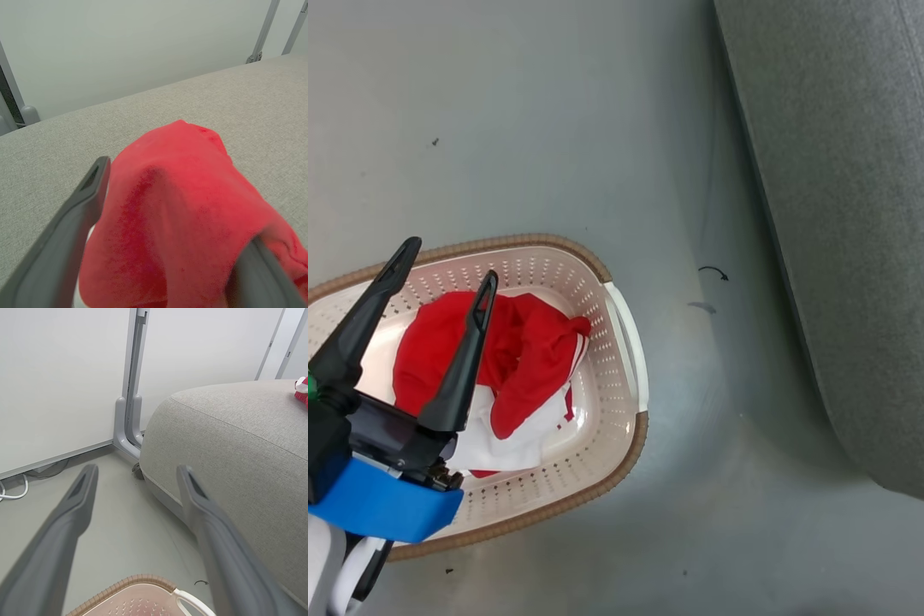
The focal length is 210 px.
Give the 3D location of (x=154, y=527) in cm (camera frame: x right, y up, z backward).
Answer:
(0.1, -18.3, -58.7)

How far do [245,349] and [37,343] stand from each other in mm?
1107

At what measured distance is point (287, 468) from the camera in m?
0.331

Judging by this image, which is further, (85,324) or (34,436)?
(34,436)

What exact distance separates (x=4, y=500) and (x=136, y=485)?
15.40 inches

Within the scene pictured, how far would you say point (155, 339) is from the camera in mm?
695

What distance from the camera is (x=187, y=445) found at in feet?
1.468

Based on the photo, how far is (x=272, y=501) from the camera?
0.347 metres

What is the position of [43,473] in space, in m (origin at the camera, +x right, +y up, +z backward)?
(-0.365, -0.038, -0.676)

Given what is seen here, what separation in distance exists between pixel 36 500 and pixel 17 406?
0.269 metres

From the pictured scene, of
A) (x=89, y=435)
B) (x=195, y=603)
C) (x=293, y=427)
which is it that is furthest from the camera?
(x=89, y=435)

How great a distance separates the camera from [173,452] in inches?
18.90

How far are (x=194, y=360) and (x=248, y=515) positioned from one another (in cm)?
74.6

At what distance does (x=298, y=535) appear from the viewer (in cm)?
32.8

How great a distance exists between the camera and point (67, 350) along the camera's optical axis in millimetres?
509

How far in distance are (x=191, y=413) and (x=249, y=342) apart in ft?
3.302

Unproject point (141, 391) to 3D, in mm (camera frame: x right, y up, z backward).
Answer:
(-45, 266, -775)

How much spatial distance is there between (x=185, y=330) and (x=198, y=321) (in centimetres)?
7.8

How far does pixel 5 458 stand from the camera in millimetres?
531

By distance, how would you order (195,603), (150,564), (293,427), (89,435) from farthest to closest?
(89,435) > (150,564) > (293,427) > (195,603)

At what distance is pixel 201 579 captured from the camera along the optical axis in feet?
1.608

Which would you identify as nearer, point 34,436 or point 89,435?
point 34,436

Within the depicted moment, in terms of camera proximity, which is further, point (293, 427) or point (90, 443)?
point (90, 443)
